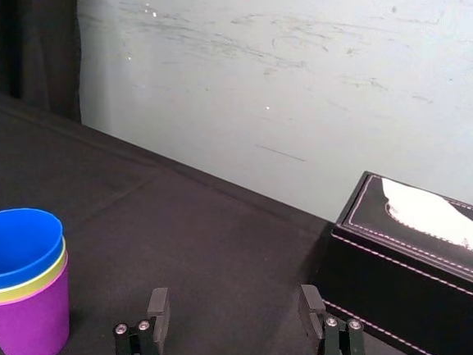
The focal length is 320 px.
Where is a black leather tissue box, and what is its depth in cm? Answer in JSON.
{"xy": [395, 269], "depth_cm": 24.9}
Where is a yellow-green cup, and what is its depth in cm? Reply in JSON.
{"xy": [16, 292], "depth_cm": 18.5}
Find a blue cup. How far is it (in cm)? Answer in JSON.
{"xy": [2, 250], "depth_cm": 22.4}
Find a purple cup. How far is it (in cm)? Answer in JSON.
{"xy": [27, 326], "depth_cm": 20.3}
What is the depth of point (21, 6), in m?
0.71
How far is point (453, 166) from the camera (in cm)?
54.2
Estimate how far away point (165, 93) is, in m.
0.81
